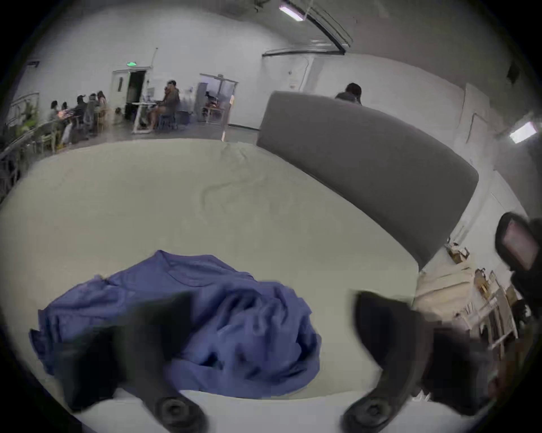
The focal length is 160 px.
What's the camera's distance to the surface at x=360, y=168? About 0.711 m
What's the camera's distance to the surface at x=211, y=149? About 0.869 m
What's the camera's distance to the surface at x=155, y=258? About 0.228 m
